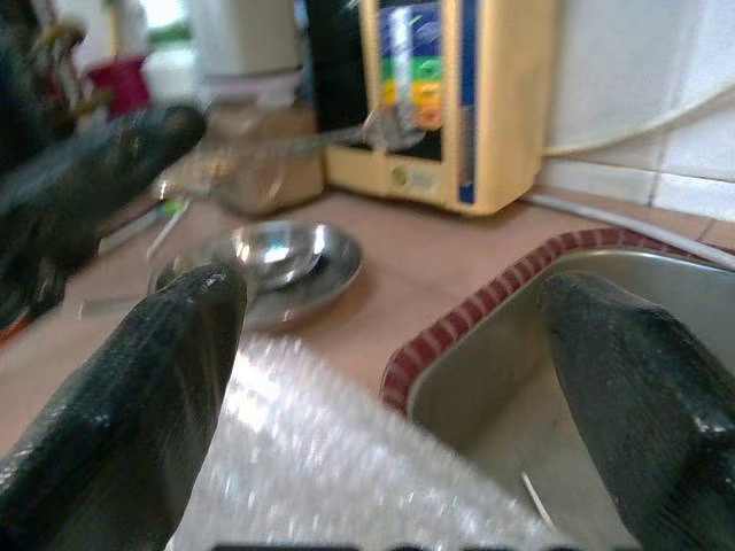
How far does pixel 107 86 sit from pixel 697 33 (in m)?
0.680

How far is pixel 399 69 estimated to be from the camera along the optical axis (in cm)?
42.0

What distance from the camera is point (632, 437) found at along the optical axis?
69mm

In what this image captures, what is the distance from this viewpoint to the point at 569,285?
0.297 feet

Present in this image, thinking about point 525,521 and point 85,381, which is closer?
point 85,381

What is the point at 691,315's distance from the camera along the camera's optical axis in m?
0.387

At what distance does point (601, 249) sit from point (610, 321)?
1.247 ft

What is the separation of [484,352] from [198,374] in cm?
30.4

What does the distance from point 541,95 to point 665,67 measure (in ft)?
0.353

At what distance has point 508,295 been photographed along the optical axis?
36.3 centimetres

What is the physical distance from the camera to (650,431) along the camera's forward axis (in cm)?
6.5

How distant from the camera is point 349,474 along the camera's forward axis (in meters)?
0.179

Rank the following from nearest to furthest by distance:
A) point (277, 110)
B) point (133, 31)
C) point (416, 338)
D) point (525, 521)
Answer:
point (525, 521) → point (416, 338) → point (277, 110) → point (133, 31)

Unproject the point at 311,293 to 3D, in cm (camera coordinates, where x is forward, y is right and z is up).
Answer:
(36.7, -4.2, -1.9)

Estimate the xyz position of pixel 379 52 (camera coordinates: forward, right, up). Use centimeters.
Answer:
(42.7, 1.5, 20.4)

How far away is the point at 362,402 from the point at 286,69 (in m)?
0.414

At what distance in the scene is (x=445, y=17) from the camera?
0.372 meters

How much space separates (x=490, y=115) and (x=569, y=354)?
1.113 feet

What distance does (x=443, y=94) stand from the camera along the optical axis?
0.400 metres

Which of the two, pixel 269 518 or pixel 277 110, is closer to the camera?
pixel 269 518

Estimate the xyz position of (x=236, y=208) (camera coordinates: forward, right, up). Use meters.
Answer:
(0.526, -0.147, 0.070)

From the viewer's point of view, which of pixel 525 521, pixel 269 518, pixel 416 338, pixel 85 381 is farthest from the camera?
pixel 416 338
